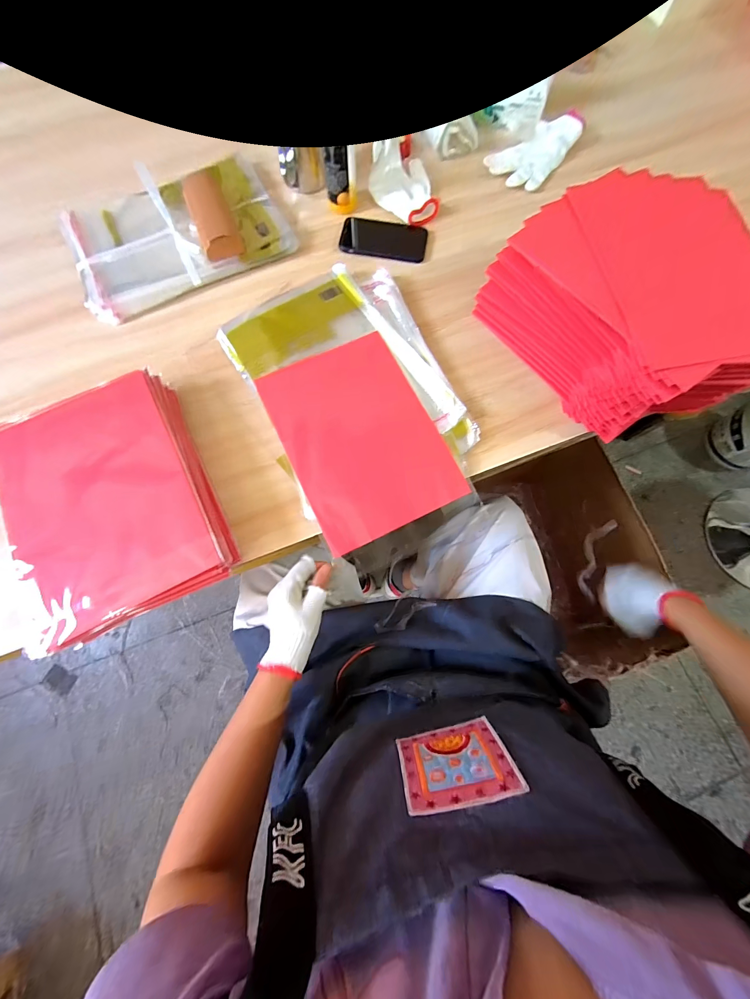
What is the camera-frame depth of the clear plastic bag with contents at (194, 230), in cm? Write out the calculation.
Edges: (77, 272), (272, 193)
Actual size across the line of sight: about 35.4 cm
Size in pixels = sqrt((272 - 77)^2 + (272 - 193)^2) = 210 px
Focal length: about 350 px
Depth = focal length * actual size / size in pixels = 350 * 35.4 / 210 = 59.0 cm
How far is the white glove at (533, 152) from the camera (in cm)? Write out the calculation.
Edges: (493, 176), (581, 118)
Actual size across the line of sight: about 19.8 cm
Size in pixels = sqrt((581 - 493)^2 + (176 - 118)^2) = 105 px
Depth = focal length * actual size / size in pixels = 350 * 19.8 / 105 = 66.0 cm
